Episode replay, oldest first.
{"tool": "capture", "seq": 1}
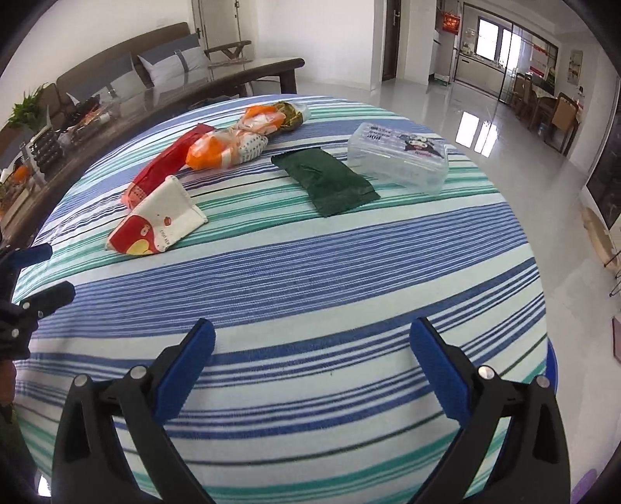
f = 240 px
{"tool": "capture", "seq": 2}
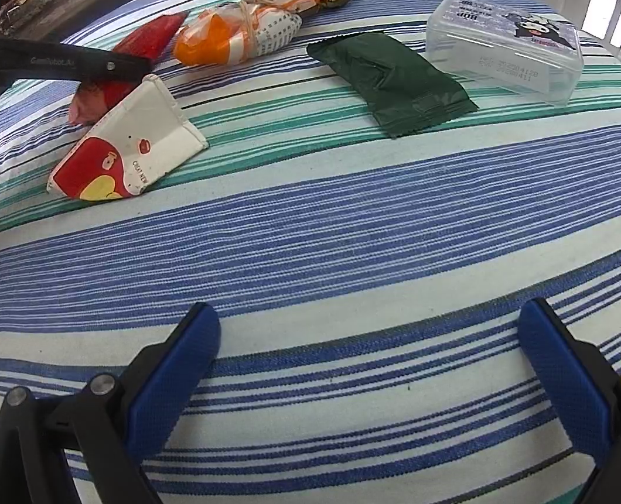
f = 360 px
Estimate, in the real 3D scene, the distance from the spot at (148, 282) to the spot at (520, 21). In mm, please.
~233 millimeters.
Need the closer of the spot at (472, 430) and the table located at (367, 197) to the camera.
The spot at (472, 430).
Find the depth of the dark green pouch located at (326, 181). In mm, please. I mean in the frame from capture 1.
~176 millimeters.
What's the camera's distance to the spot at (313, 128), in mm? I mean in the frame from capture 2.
~164 millimeters.
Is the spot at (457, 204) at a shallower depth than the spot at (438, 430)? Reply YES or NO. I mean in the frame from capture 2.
NO.
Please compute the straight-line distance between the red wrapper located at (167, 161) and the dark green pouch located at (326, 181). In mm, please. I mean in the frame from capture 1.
~159 millimeters.
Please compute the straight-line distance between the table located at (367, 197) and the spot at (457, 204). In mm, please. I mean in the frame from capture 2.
~36 millimeters.
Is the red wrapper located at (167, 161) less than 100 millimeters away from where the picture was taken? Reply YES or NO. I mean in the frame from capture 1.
NO.
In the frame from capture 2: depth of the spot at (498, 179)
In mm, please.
~134 millimeters.
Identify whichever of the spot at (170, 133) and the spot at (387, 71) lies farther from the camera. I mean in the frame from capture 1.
The spot at (387, 71).
